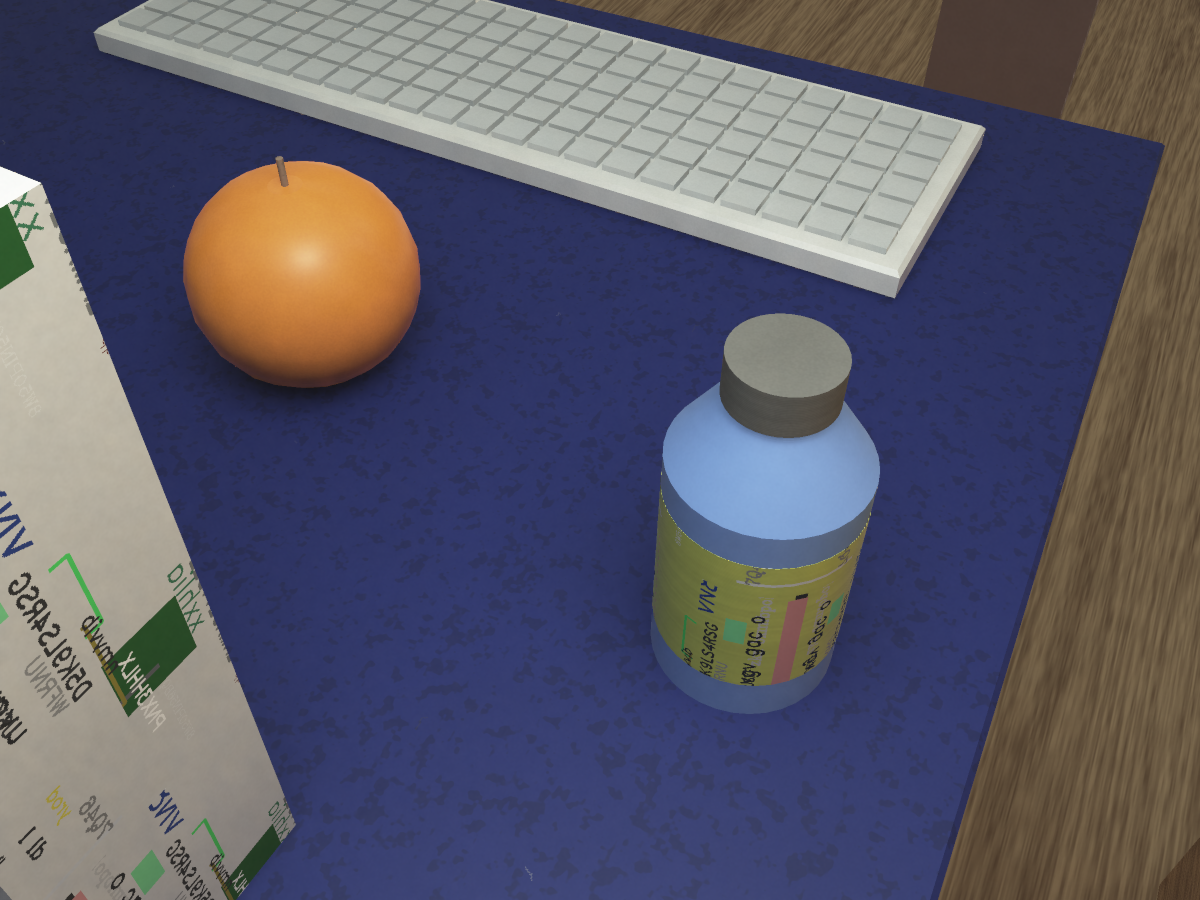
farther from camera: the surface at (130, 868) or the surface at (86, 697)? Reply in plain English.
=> Checking the surface at (130, 868) against the surface at (86, 697), the farther from the camera turns out to be the surface at (130, 868).
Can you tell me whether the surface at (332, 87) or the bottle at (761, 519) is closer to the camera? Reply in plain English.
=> Comparing the surface at (332, 87) with the bottle at (761, 519), the nearer to the camera is the bottle at (761, 519).
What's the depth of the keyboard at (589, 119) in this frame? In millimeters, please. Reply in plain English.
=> The keyboard at (589, 119) is at a depth of 530 mm.
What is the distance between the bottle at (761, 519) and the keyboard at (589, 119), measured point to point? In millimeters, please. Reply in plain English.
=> The distance from the bottle at (761, 519) to the keyboard at (589, 119) is 309 mm.
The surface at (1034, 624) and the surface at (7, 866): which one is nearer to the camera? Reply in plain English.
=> Between the surface at (1034, 624) and the surface at (7, 866), the one closer to the camera is the surface at (7, 866).
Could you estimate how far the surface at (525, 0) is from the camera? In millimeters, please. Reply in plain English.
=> The distance between the lens and the surface at (525, 0) is 654 mm.
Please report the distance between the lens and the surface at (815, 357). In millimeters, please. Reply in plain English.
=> The surface at (815, 357) sits 269 mm from the camera.
